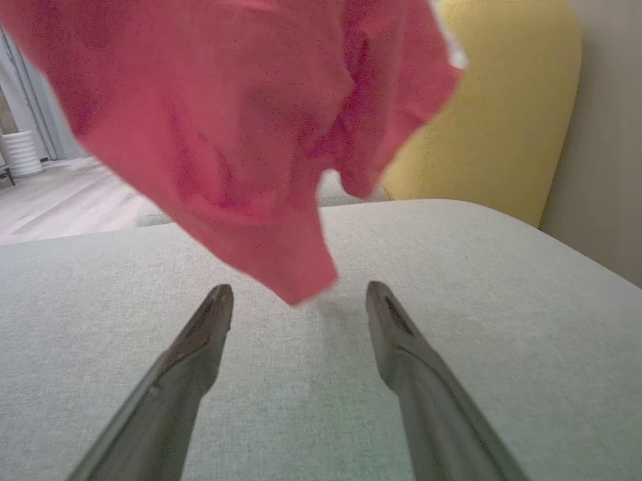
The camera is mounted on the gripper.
the spot at (602,53) camera depth: 604 mm.
the spot at (602,53) to the spot at (620,399) dist: 650 mm.
shallower of the spot at (402,283) and the spot at (33,248): The spot at (402,283).
the spot at (280,406) distance to camera: 203 mm.
